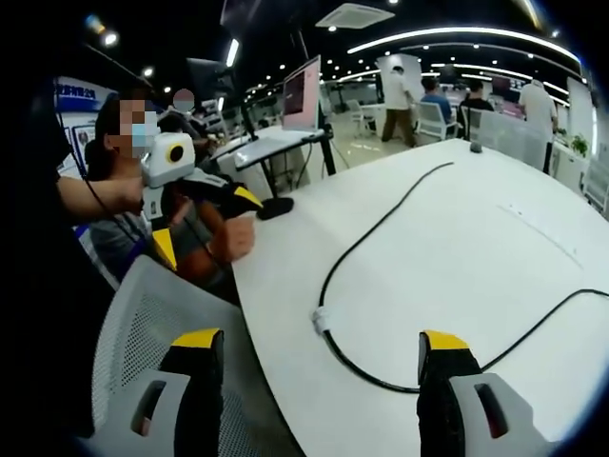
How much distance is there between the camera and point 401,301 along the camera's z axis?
0.242m

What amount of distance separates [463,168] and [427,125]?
94.16 inches

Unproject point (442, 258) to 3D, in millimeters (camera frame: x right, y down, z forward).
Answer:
(208, 35, 276)

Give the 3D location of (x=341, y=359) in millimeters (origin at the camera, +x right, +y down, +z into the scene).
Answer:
(32, 143, 201)

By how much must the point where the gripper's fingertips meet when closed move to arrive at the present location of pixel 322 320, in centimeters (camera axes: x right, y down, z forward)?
(0.7, 4.8, 12.2)

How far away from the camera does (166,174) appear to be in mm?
201

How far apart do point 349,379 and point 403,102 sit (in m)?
3.524

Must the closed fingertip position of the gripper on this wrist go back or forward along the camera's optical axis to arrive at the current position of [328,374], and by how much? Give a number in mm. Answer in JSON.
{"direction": "forward", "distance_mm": 64}

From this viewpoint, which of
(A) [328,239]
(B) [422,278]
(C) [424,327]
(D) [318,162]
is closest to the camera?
(C) [424,327]

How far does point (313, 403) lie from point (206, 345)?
0.162m

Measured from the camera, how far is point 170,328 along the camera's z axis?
186 millimetres

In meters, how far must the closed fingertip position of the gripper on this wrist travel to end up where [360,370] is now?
0.113

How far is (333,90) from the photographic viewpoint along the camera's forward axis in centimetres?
418.9

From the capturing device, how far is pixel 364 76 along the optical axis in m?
3.827

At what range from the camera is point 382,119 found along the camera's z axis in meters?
3.211

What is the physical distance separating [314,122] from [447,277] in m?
0.506

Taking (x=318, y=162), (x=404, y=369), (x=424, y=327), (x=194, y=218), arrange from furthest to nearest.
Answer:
(x=318, y=162) → (x=194, y=218) → (x=424, y=327) → (x=404, y=369)

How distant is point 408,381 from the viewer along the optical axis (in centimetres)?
15.8

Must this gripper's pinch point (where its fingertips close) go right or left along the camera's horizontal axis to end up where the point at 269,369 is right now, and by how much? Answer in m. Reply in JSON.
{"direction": "left", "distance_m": 0.058}

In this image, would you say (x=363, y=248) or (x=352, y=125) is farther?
(x=352, y=125)

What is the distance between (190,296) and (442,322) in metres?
0.350

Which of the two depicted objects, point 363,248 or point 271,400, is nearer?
point 271,400

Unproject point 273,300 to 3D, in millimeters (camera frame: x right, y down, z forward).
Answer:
(-61, 97, 292)

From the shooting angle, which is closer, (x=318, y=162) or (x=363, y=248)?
(x=363, y=248)

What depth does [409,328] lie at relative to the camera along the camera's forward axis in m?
0.208

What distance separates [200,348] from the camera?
75 millimetres

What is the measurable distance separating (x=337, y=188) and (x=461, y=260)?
0.379 metres
